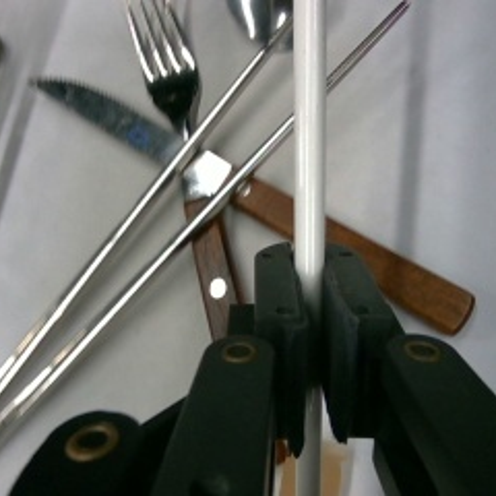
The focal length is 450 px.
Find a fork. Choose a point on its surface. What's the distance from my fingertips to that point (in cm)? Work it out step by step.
Where the fingertips would meet: at (304, 278), depth ~ 11.4 cm
Fork: at (168, 63), depth ~ 19.7 cm
Forward = object depth - fingertip depth = 19.7 - 11.4 = 8.3 cm
Right of the fingertips ~ -5.3 cm
Down from the fingertips ~ -9.0 cm
Straight-line distance = sqrt(forward**2 + right**2 + down**2) = sqrt(8.3**2 + (-5.3)**2 + (-9.0)**2) = 13.3 cm
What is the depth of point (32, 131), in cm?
20.5
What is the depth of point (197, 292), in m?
0.171
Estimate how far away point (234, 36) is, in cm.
19.9
